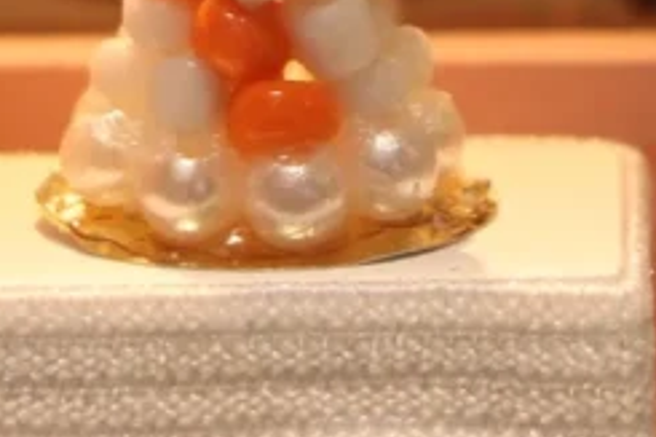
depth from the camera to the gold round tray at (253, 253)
Roughly 4.1 in.
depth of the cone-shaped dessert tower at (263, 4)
Roughly 4.1 in.
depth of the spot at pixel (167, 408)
Roughly 4.1 in.
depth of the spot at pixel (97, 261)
Roughly 4.2 in.
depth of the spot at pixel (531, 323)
Roughly 4.0 in.
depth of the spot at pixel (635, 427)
Roughly 4.0 in.
